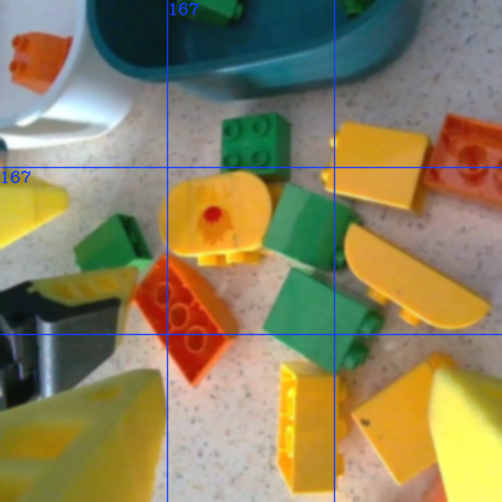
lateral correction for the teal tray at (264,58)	Left by 1.2 centimetres
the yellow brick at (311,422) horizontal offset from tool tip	Right by 0.7 centimetres
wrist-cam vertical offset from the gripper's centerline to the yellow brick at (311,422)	Down by 9.2 centimetres
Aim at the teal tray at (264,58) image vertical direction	Up
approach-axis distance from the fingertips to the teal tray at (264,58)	12.8 centimetres
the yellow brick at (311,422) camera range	19.6 centimetres
